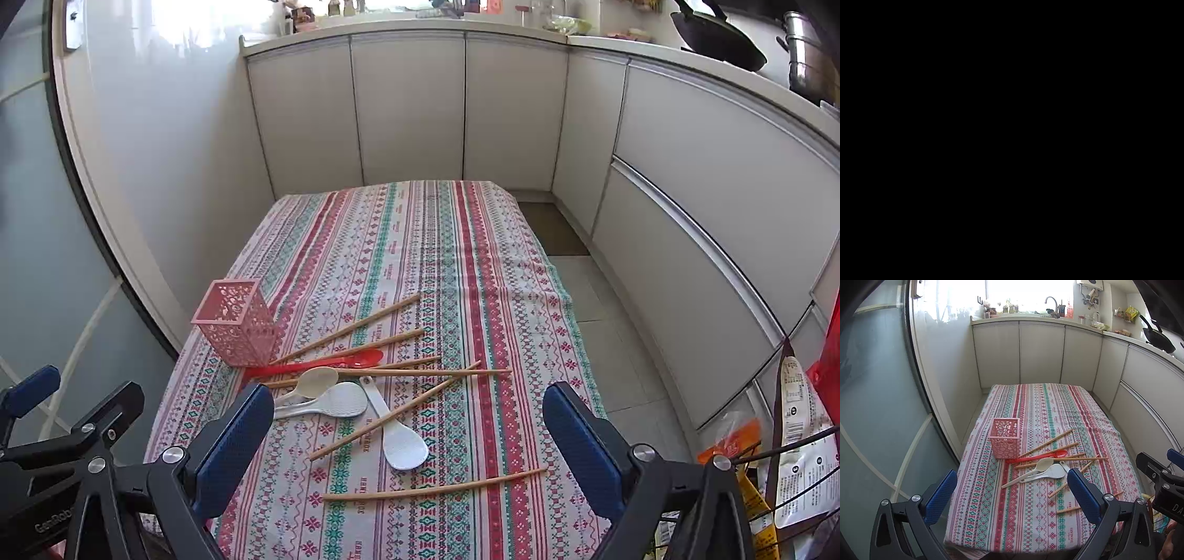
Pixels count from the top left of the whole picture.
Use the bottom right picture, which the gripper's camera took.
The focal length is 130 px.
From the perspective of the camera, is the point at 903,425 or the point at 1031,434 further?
the point at 1031,434

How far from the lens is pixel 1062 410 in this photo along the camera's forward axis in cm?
57.8

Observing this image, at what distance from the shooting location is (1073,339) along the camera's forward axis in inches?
35.06

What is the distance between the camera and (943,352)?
0.545 metres

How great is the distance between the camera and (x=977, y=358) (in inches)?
42.22

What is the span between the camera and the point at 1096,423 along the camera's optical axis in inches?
19.85

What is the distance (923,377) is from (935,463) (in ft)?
0.925

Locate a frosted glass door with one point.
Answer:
(872, 409)

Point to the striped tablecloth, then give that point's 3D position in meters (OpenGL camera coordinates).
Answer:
(1033,521), at (0.050, -0.214, -0.260)

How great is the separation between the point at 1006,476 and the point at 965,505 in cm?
13.9

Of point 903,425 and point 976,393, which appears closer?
point 903,425

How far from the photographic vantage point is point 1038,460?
1.282ft

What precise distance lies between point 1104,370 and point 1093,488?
4.370ft

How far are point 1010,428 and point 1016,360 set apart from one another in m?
0.937

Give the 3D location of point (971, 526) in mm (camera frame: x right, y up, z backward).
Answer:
(-98, -228, -247)

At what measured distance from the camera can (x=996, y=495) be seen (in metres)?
0.311

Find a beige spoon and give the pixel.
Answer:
(1043, 465)

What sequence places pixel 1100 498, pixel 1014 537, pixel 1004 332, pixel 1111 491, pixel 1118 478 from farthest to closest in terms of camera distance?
pixel 1004 332 > pixel 1118 478 > pixel 1111 491 > pixel 1014 537 > pixel 1100 498

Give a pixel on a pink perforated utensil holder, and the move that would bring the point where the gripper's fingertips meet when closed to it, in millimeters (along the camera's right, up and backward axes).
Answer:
(1005, 438), offset (-18, 17, -191)

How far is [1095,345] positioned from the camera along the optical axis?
882 mm

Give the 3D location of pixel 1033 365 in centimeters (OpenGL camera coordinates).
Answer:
(18.7, 60.4, -110.8)
